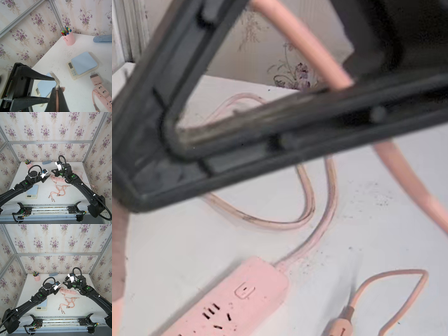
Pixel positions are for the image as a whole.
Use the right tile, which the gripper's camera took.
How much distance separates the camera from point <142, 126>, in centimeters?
Looks like 7.5 centimeters.
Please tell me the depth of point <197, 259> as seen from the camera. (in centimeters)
45.3 centimeters.
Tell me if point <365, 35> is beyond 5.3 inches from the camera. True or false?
false
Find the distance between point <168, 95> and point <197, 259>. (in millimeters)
Somewhere around 397 millimeters.
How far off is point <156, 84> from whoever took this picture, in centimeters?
Approximately 7.3 centimeters.
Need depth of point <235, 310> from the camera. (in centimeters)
About 37.9 centimeters from the camera.
